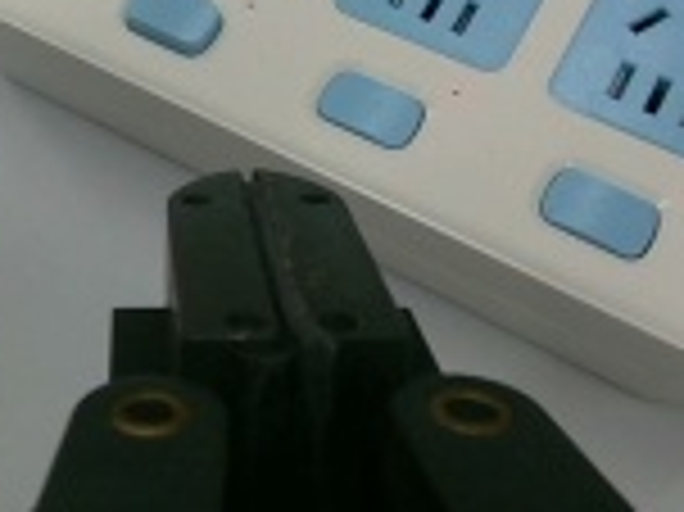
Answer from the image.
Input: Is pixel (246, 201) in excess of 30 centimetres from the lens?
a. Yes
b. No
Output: b
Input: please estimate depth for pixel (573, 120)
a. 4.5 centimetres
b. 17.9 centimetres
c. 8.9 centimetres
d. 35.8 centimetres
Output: b
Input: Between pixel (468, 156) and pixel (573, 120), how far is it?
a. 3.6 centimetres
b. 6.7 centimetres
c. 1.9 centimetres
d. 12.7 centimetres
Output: c
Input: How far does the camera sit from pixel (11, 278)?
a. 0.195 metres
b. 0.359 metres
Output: a
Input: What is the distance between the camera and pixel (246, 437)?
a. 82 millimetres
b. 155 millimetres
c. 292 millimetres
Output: a
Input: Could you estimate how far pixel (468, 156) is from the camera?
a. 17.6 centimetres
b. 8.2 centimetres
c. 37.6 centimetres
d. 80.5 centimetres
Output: a
